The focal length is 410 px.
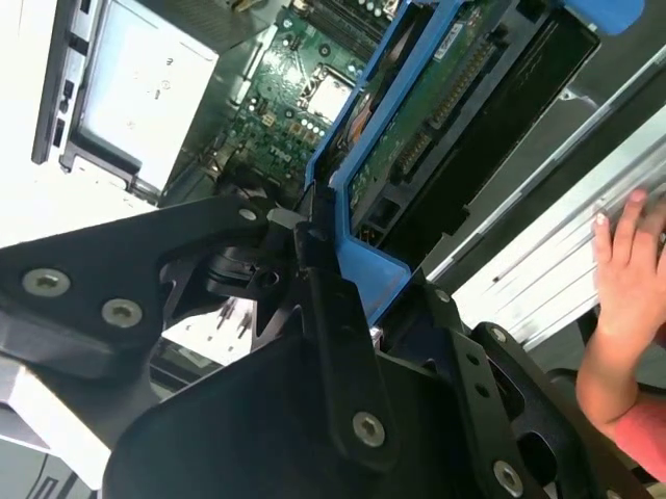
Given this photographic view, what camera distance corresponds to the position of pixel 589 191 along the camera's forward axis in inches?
18.81

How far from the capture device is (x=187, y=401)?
6.4cm

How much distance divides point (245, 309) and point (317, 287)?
1.875ft

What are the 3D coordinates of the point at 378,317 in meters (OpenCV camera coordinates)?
(0.015, 0.023, 0.131)

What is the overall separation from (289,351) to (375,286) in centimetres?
5.2

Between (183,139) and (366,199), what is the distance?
24.0 cm

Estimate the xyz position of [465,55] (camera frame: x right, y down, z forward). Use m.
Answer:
(0.037, -0.053, 0.113)

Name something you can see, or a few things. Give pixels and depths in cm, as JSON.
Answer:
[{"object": "blue bracket", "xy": [368, 265], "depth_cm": 12.5}]

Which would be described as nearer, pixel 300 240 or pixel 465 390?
pixel 465 390

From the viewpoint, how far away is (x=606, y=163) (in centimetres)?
45.6

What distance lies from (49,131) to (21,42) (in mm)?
65

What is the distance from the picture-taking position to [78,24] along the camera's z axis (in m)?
0.274

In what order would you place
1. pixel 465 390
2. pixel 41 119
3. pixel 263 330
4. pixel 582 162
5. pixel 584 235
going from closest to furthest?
pixel 465 390, pixel 263 330, pixel 582 162, pixel 41 119, pixel 584 235

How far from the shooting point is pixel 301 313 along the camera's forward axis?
0.299 ft

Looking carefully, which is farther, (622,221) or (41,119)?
(622,221)

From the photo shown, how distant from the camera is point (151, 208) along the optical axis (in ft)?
1.152

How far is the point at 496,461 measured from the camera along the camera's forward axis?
0.239 ft

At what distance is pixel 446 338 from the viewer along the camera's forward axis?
0.103m
